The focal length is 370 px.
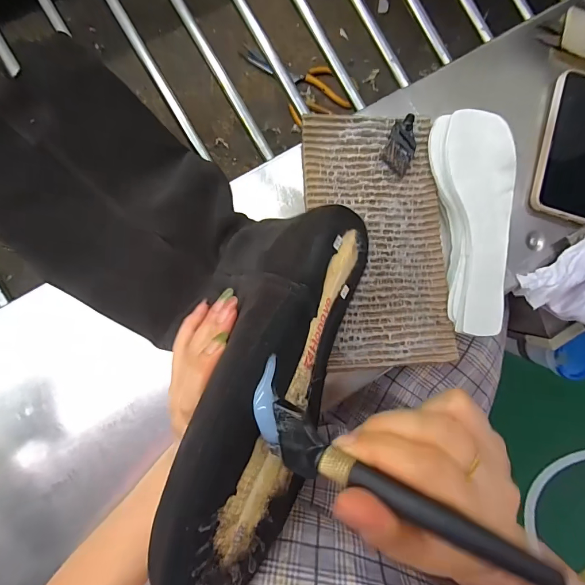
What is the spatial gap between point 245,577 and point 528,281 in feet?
1.232

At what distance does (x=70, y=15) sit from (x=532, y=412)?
2431 millimetres

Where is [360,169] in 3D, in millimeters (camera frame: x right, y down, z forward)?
(69, -125, 381)

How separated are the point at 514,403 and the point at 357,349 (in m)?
2.170

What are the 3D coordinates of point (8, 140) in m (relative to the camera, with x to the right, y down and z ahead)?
(-0.286, -0.153, 0.376)

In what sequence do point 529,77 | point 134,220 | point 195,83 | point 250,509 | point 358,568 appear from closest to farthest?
1. point 250,509
2. point 358,568
3. point 134,220
4. point 529,77
5. point 195,83

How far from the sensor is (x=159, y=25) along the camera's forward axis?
584mm

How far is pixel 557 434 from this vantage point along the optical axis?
1925 mm

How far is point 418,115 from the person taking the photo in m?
0.393

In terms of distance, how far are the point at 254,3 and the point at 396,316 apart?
23.05 inches

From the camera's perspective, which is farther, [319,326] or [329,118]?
[329,118]

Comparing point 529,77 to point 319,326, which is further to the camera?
point 529,77

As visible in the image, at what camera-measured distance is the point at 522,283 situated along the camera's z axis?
1.307 ft

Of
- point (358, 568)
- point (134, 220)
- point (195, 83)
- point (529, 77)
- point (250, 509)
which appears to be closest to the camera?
point (250, 509)

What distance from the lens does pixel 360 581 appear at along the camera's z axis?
0.768ft

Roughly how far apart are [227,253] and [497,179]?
27.7cm

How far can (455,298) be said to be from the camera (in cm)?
37.5

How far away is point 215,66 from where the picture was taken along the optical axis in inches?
16.61

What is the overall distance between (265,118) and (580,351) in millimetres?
573

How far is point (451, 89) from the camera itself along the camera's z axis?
0.418 meters

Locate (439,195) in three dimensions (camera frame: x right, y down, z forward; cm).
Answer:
(15.4, -10.2, 39.0)

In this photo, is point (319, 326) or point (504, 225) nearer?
point (319, 326)

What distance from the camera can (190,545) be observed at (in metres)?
0.182
